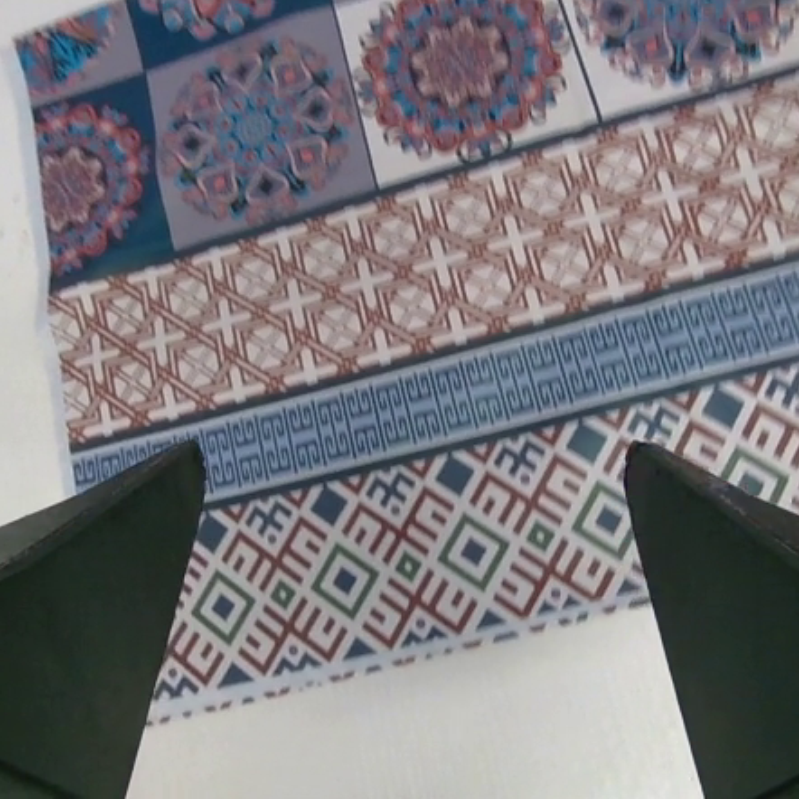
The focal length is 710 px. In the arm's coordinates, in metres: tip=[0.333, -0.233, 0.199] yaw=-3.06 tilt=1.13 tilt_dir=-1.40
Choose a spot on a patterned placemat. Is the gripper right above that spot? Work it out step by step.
Patterned placemat: at (429, 219)
Spot straight below the gripper: (492, 504)
Offset right in the picture: about -0.028 m
Offset up in the picture: about 0.140 m
Picture right, in the arm's axes = (cos(yaw), sin(yaw)) = (cos(-3.06), sin(-3.06)) = (-0.997, -0.082)
Picture up, in the arm's axes = (-sin(yaw), cos(yaw)) = (0.082, -0.997)
Move = offset right * picture right + offset up * picture up = -0.028 * (-0.997, -0.082) + 0.140 * (0.082, -0.997) = (0.039, -0.137) m
Target = tip + move = (0.333, -0.233) + (0.039, -0.137) = (0.372, -0.370) m
Length of the move = sqrt(0.039^2 + (-0.137)^2) = 0.142 m
Lined up (within 0.02 m)? 0.142 >= 0.02, so no
